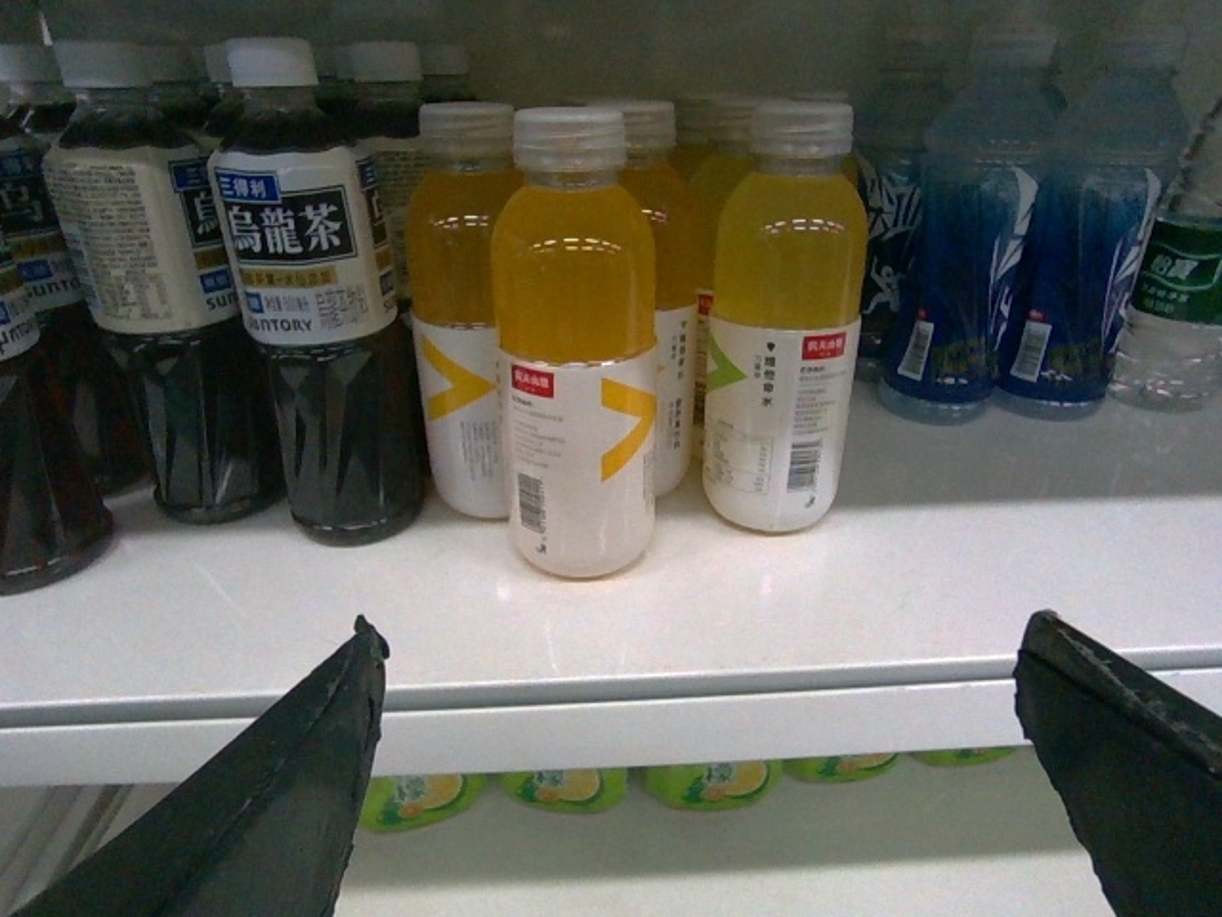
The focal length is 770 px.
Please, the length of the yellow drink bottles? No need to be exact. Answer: 7 inches.
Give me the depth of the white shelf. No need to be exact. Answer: 11 inches.
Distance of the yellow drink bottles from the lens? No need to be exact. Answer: 11 inches.
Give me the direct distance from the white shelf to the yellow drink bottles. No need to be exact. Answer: 6 inches.
